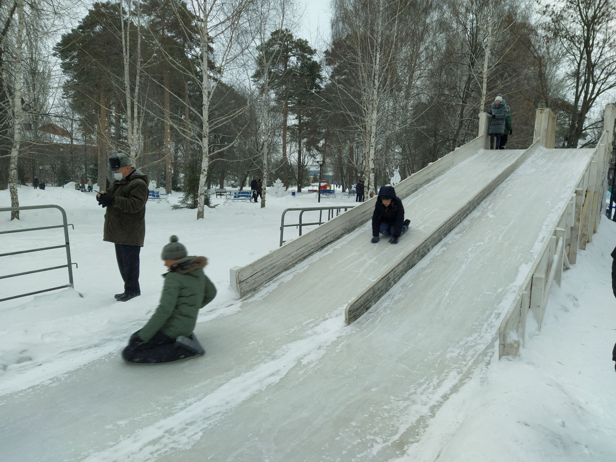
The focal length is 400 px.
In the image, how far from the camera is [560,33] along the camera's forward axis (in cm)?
1938

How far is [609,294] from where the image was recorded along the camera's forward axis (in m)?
6.09

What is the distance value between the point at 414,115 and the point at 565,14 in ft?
27.1

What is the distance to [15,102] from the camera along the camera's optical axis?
11555 mm

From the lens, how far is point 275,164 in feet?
111

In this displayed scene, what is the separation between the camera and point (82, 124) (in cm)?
1667

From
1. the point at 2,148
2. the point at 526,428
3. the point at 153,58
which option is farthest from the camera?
the point at 153,58

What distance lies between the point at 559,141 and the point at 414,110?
18.6 metres

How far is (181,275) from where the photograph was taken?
3.25 metres

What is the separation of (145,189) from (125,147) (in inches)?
528

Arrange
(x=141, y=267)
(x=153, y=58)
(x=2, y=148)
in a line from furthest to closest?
(x=153, y=58) → (x=2, y=148) → (x=141, y=267)

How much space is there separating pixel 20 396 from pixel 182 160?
1376 inches

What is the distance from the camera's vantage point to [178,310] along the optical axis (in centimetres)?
327

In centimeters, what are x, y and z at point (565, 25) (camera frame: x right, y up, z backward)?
(1244, 995, -1922)

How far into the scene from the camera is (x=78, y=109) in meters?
17.5

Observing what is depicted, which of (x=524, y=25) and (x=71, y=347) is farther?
(x=524, y=25)

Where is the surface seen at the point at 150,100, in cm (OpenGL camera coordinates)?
(-536, 446, -1357)

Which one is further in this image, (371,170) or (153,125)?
(153,125)

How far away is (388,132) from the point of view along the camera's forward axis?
1670 cm

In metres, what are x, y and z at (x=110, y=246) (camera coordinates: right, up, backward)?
(-4.42, -0.34, -8.91)

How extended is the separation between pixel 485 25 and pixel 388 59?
7.23 metres

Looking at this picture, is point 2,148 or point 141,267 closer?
point 141,267

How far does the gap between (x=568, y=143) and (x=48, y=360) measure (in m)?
23.4
